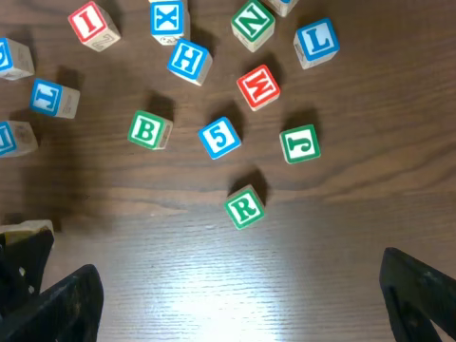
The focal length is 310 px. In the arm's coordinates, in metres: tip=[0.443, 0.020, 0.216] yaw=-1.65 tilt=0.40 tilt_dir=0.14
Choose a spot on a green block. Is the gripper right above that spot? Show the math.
Green block: at (245, 209)
Where the gripper would land: (250, 199)
Error right in the image ≈ -0.004 m
Error up in the image ≈ -0.009 m
Image right, in the arm's axes = (cos(yaw), sin(yaw)) = (cos(-1.65), sin(-1.65)) = (-0.079, -0.997)
Image up, in the arm's axes = (-sin(yaw), cos(yaw)) = (0.997, -0.079)
Move = error right × image right + error up × image up = -0.004 × (-0.079, -0.997) + (-0.009) × (0.997, -0.079) = (-0.009, 0.005) m
Target = tip + move = (0.443, 0.020) + (-0.009, 0.005) = (0.434, 0.025) m
Length of the move = √((-0.009)² + 0.005²) = 0.010 m
Lined up (within 0.02 m)? 0.010 < 0.02, so yes
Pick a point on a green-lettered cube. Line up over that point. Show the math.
Green-lettered cube: at (150, 127)
Where the gripper would land: (250, 199)
Error right in the image ≈ -0.094 m
Error up in the image ≈ 0.066 m
Image right, in the arm's axes = (cos(yaw), sin(yaw)) = (cos(-1.65), sin(-1.65)) = (-0.079, -0.997)
Image up, in the arm's axes = (-sin(yaw), cos(yaw)) = (0.997, -0.079)
Move = error right × image right + error up × image up = -0.094 × (-0.079, -0.997) + 0.066 × (0.997, -0.079) = (0.073, 0.089) m
Target = tip + move = (0.443, 0.020) + (0.073, 0.089) = (0.516, 0.109) m
Length of the move = √(0.073² + 0.089²) = 0.115 m
Lined up already (within 0.02 m)? 0.115 ≥ 0.02, so no
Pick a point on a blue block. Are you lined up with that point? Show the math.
Blue block: at (219, 138)
Where the gripper would land: (250, 199)
Error right in the image ≈ -0.029 m
Error up in the image ≈ 0.056 m
Image right, in the arm's axes = (cos(yaw), sin(yaw)) = (cos(-1.65), sin(-1.65)) = (-0.079, -0.997)
Image up, in the arm's axes = (-sin(yaw), cos(yaw)) = (0.997, -0.079)
Move = error right × image right + error up × image up = -0.029 × (-0.079, -0.997) + 0.056 × (0.997, -0.079) = (0.058, 0.024) m
Target = tip + move = (0.443, 0.020) + (0.058, 0.024) = (0.501, 0.044) m
Length of the move = √(0.058² + 0.024²) = 0.063 m
Lined up (within 0.02 m)? 0.063 ≥ 0.02, so no
